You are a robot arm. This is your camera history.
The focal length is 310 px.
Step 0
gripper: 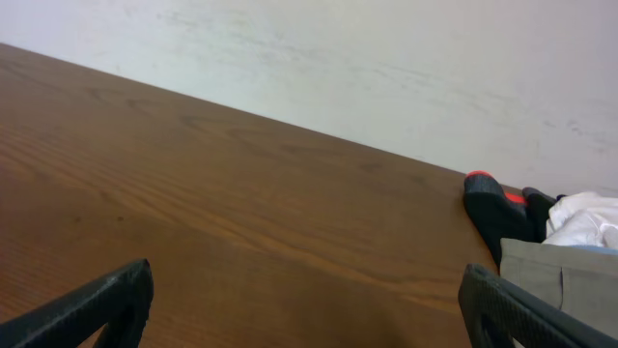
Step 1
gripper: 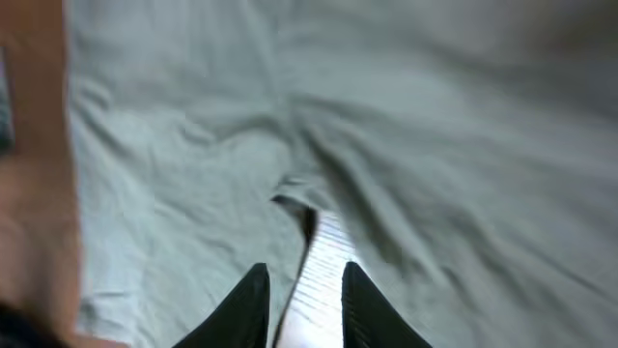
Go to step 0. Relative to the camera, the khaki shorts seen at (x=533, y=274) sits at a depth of 35.4 cm.
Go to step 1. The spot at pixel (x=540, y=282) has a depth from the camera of 20.6 cm.
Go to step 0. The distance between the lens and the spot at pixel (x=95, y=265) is 27.4 cm.
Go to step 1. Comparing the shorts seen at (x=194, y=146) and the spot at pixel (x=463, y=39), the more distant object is the shorts seen at (x=194, y=146).
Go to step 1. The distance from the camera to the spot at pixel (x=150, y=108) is 30.5 cm.
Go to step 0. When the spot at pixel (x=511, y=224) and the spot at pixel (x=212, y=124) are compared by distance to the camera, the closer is the spot at pixel (x=511, y=224).
